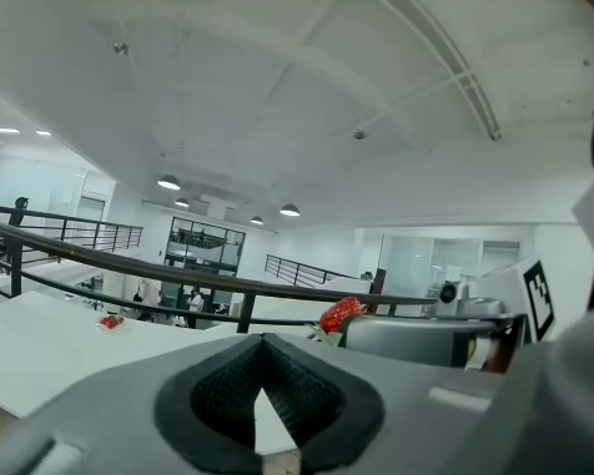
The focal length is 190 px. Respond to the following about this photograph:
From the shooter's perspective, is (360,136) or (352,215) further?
(352,215)

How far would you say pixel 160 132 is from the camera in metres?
3.626

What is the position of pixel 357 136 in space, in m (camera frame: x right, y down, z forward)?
(0.866, -1.390, 2.462)

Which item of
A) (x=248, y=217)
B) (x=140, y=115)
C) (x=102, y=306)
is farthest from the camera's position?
(x=248, y=217)

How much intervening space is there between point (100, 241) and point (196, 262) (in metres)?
4.214

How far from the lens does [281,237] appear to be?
8157 mm

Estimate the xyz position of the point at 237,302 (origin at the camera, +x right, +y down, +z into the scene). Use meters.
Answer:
(-2.729, 3.072, 8.260)

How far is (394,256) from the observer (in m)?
5.880

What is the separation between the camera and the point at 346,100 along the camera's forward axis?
2.805 m

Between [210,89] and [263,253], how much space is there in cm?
660.4

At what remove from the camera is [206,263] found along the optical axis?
7.617 metres

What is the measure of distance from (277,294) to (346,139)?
379.9cm

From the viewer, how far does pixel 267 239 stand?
27.392 feet

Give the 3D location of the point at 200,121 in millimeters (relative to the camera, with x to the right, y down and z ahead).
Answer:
(-2029, -2607, 3451)

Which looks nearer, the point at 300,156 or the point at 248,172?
the point at 300,156

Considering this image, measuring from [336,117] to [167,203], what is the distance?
22.875 feet

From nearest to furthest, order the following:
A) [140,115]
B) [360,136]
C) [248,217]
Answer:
[360,136] → [140,115] → [248,217]

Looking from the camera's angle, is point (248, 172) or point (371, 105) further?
point (248, 172)

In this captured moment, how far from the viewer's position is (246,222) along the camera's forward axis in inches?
309.87

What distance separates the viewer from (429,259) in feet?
16.539

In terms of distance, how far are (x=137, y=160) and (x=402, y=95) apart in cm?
642.6

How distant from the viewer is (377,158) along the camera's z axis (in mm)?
4385

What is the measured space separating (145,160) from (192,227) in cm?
341.6
